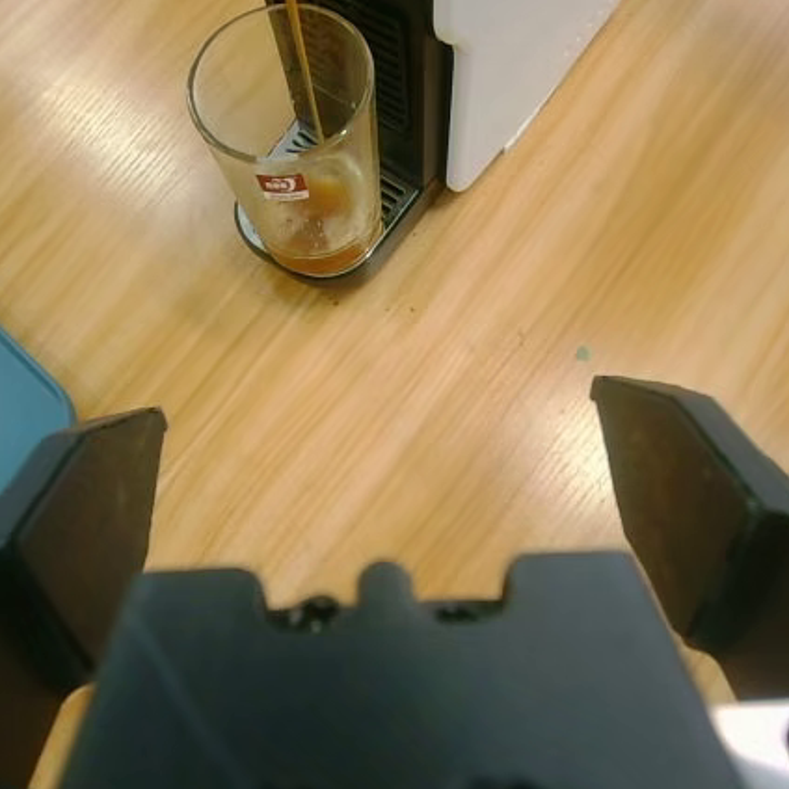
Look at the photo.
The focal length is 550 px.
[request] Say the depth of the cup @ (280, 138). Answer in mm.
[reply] 299
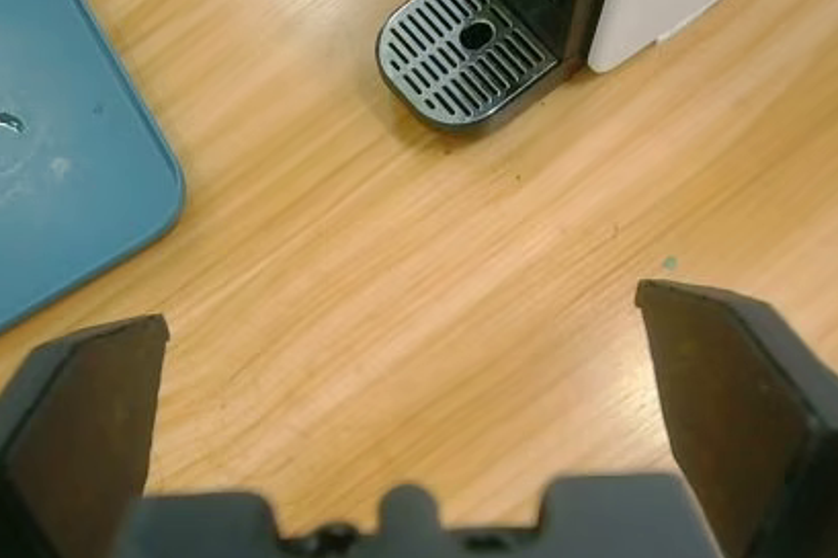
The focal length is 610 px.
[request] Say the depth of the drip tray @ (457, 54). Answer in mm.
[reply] 328
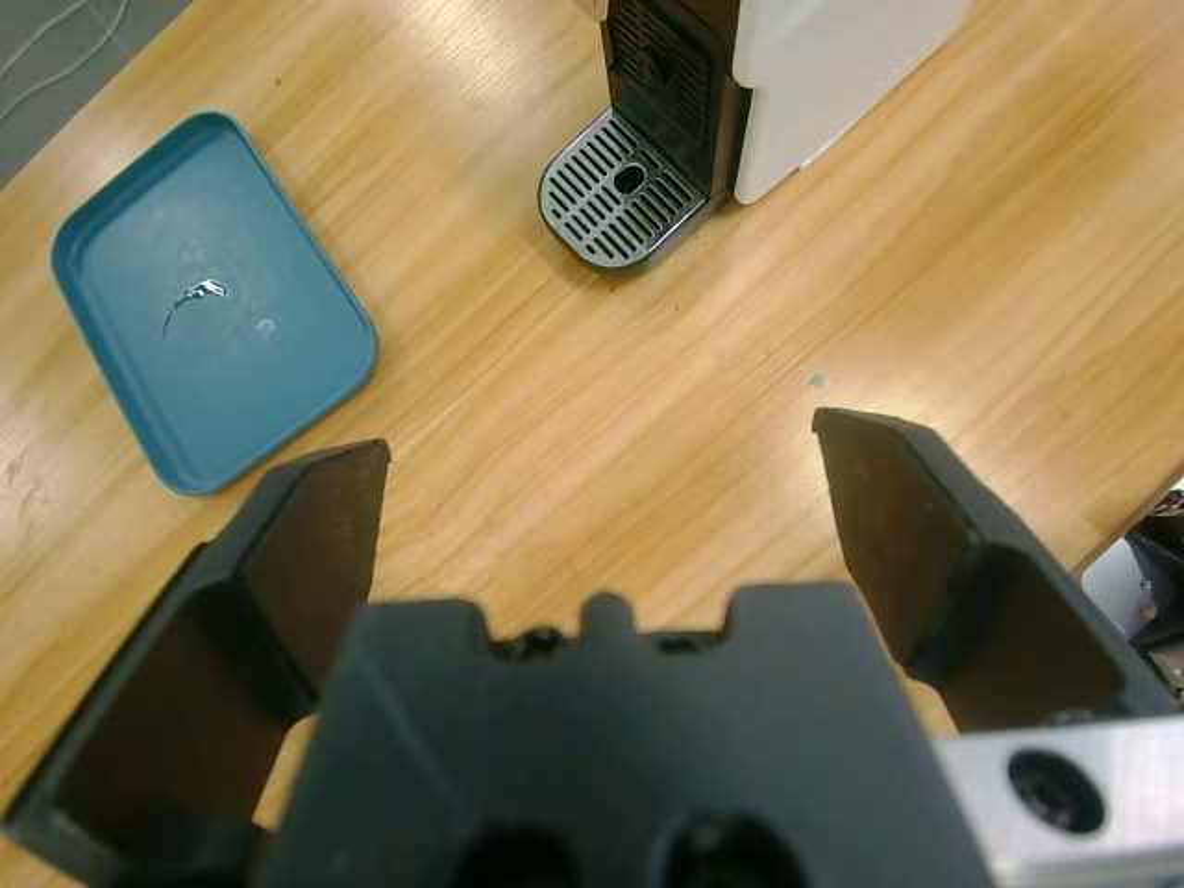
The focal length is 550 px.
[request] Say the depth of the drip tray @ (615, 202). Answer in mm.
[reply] 318
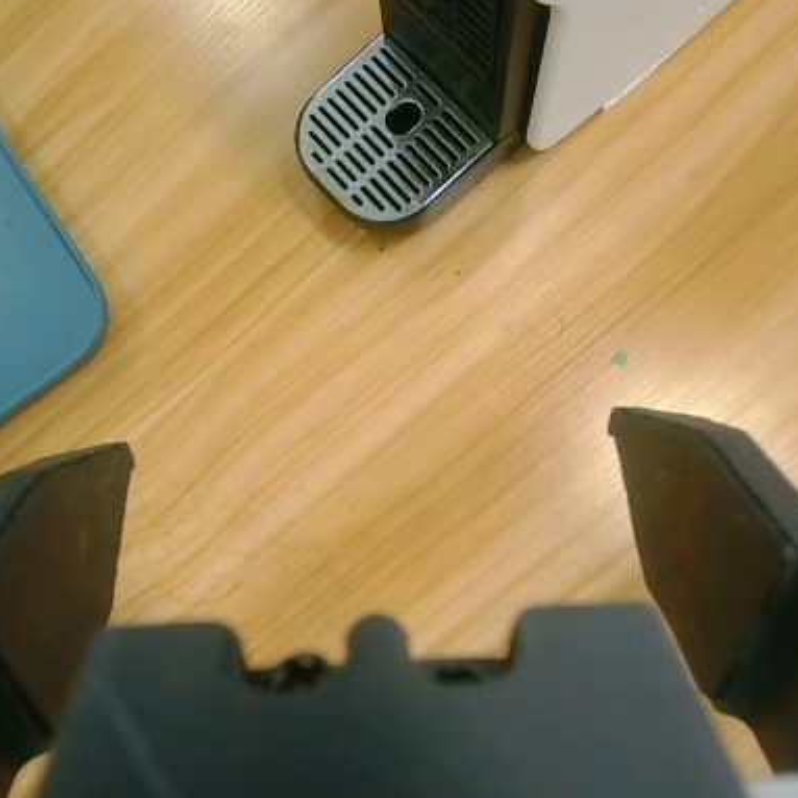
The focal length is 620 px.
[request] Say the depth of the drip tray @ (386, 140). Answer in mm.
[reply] 305
